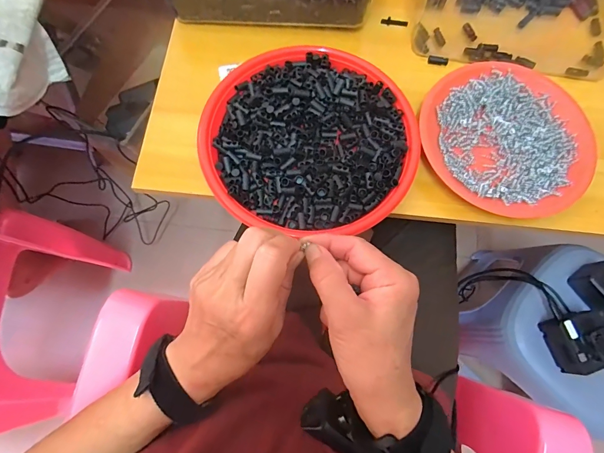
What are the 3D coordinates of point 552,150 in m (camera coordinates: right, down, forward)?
(0.288, -0.087, 0.396)

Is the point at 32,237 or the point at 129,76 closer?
the point at 32,237

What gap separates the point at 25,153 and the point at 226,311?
1.075 m

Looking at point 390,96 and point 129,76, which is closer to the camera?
point 390,96

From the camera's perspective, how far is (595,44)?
457mm

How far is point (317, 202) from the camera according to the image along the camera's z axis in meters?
0.366

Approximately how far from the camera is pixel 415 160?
0.377m

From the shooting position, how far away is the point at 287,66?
41.9 cm

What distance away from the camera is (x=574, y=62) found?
45.1cm

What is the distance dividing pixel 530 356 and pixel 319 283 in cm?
49.9

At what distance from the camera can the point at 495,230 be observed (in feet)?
2.900

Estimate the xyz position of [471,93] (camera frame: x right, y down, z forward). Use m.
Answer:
(0.204, -0.161, 0.415)

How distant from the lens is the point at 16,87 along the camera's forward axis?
442 millimetres

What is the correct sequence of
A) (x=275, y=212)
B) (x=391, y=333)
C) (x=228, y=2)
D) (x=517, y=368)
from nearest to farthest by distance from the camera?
(x=391, y=333)
(x=275, y=212)
(x=228, y=2)
(x=517, y=368)

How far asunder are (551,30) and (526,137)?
0.187m

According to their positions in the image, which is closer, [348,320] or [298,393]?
[348,320]

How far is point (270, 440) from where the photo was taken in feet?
0.903

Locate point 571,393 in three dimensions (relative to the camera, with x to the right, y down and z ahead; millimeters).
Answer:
(494, 307, 630)

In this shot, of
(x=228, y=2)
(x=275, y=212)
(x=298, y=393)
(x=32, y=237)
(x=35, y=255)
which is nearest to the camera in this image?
(x=298, y=393)

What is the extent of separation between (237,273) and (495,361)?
1.827 ft

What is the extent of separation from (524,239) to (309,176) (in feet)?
2.465

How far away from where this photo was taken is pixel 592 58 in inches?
17.62

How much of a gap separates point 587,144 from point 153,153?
50.1 cm
